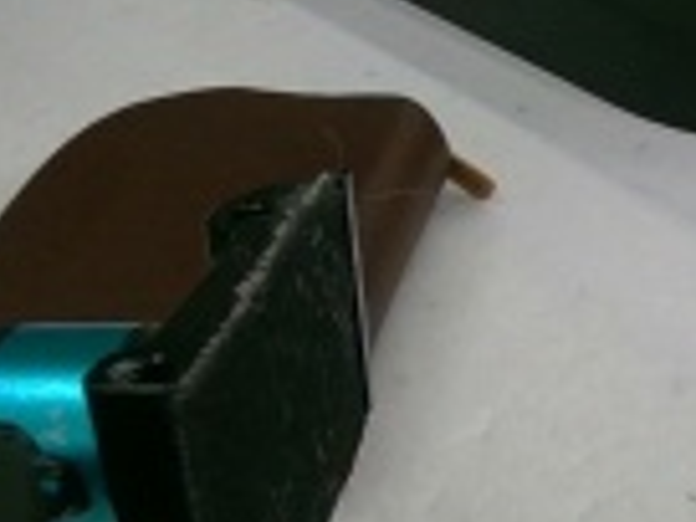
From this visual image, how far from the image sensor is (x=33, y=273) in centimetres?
23.4

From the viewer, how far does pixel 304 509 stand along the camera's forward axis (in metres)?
0.096

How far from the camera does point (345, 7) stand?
365 millimetres

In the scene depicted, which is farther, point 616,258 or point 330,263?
point 616,258

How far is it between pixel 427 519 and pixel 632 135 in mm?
128

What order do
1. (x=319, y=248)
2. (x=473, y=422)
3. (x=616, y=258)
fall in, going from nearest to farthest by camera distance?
(x=319, y=248) → (x=473, y=422) → (x=616, y=258)

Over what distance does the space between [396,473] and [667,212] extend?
95 millimetres

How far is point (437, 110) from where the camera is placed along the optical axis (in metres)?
0.310

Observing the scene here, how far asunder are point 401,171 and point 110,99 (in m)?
0.130

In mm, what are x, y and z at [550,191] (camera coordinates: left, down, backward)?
(-50, -17, -273)

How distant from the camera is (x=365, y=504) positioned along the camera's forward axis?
210 mm

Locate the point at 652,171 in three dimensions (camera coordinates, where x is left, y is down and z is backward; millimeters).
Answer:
(-76, -23, -271)

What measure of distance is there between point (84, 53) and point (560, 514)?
0.231m

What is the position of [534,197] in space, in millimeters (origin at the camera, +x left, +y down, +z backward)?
(-46, -16, -272)

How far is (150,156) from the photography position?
0.259 meters

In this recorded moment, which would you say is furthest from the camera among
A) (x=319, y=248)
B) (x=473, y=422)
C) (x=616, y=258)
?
(x=616, y=258)

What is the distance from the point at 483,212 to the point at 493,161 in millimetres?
21

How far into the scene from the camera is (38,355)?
90mm

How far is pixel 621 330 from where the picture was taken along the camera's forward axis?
231mm

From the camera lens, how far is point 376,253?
231 millimetres

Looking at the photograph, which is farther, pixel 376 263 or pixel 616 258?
pixel 616 258

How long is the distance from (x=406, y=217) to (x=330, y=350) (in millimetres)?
137
